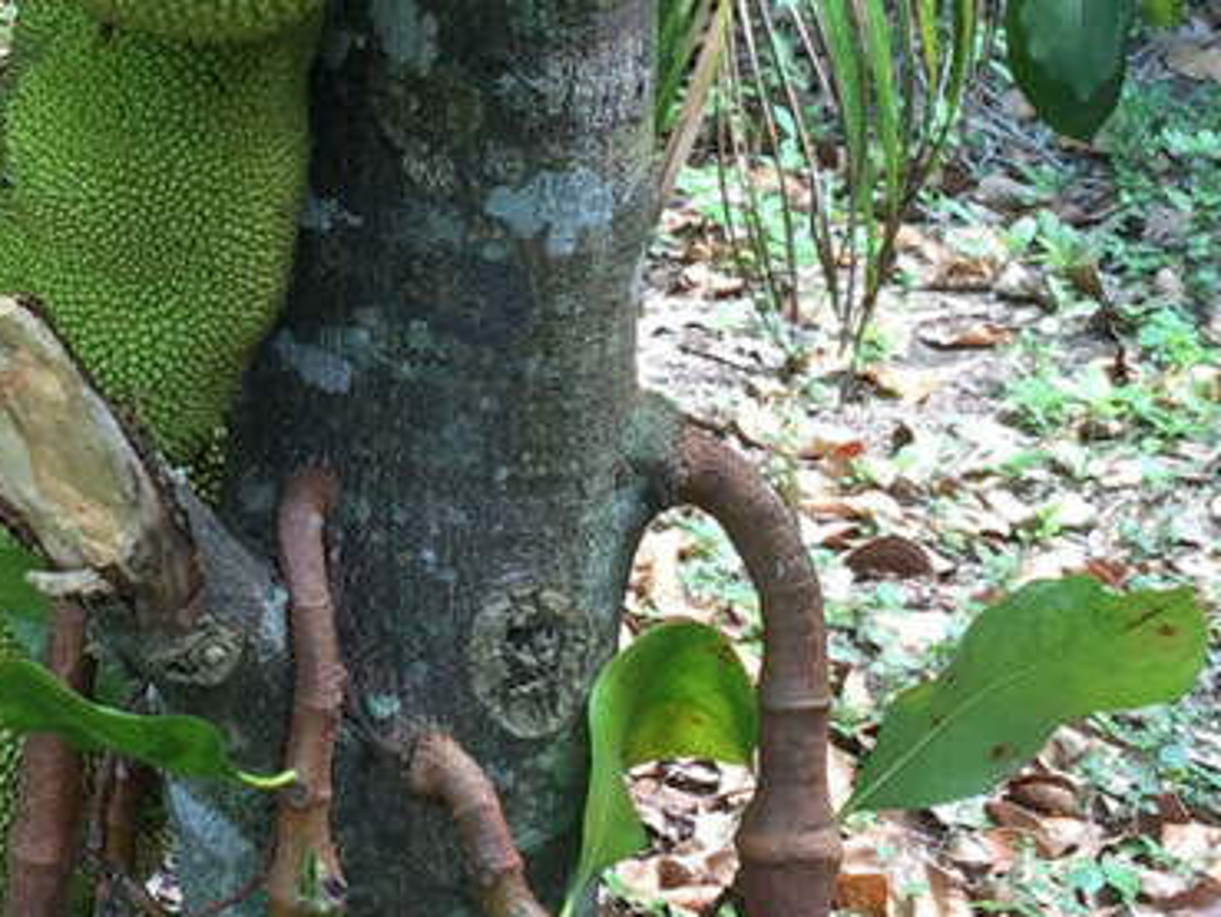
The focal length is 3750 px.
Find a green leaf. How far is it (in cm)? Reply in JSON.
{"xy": [1030, 686], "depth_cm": 146.8}
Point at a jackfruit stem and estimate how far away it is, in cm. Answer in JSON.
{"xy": [785, 739], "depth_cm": 149.5}
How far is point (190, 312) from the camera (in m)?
1.39
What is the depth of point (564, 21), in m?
1.38
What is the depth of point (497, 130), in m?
1.39
